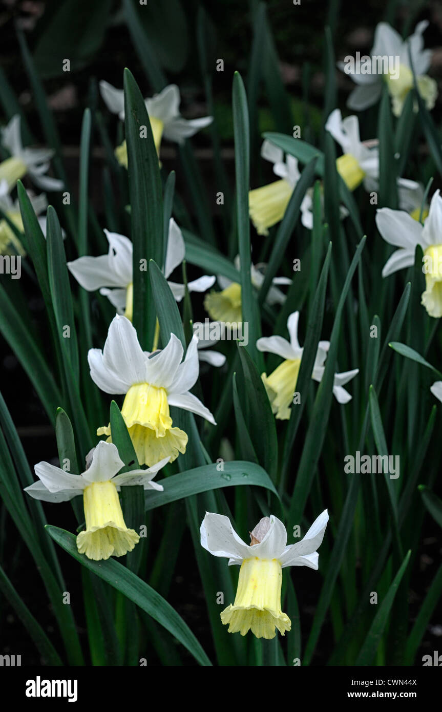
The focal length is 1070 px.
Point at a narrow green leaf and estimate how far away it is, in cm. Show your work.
Location: (133, 593)
Edge pixels: (48, 525), (211, 663)
Span in pixels = sqrt((211 - 48)^2 + (663 - 525)^2) = 214 px
Real span: about 9.2 cm
Distance = focal length * real span / span in pixels = 1070 * 9.2 / 214 = 46.0 cm
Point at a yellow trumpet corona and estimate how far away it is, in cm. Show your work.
Location: (257, 600)
Edge pixels: (254, 634), (262, 559)
Span in pixels = sqrt((262 - 254)^2 + (634 - 559)^2) = 75 px
Real span: about 3.1 cm
Distance = focal length * real span / span in pixels = 1070 * 3.1 / 75 = 44.2 cm
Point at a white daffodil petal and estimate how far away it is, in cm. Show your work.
Location: (124, 352)
Edge pixels: (115, 316), (132, 383)
Span in pixels = sqrt((132 - 115)^2 + (383 - 316)^2) = 69 px
Real span: about 2.9 cm
Distance = focal length * real span / span in pixels = 1070 * 2.9 / 69 = 45.0 cm
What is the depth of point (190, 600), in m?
0.66
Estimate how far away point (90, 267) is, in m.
0.57
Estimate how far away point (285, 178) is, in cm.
66.1
